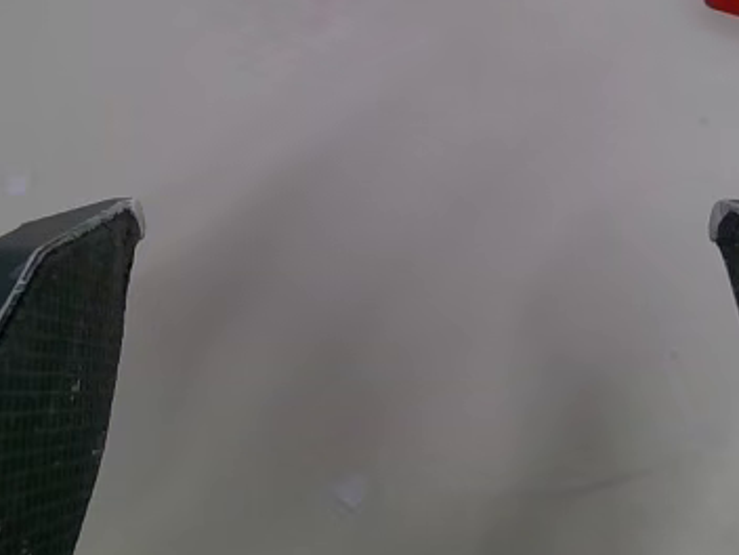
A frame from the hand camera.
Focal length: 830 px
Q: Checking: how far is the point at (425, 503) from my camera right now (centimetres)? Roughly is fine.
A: 14
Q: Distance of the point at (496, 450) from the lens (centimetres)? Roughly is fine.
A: 15
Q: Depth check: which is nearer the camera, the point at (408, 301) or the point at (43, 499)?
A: point at (43, 499)
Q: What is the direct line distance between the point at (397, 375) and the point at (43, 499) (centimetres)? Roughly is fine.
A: 9
